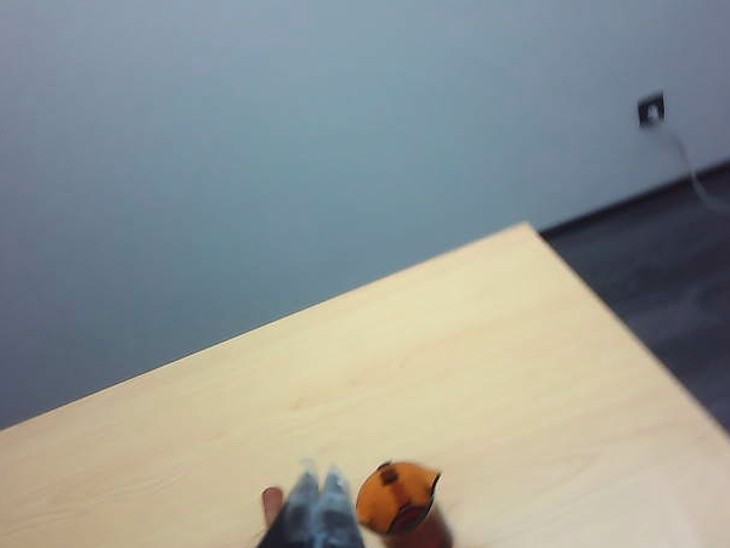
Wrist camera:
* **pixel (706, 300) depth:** 1.58 m.
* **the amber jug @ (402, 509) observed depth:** 0.44 m.
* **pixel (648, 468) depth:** 0.41 m.
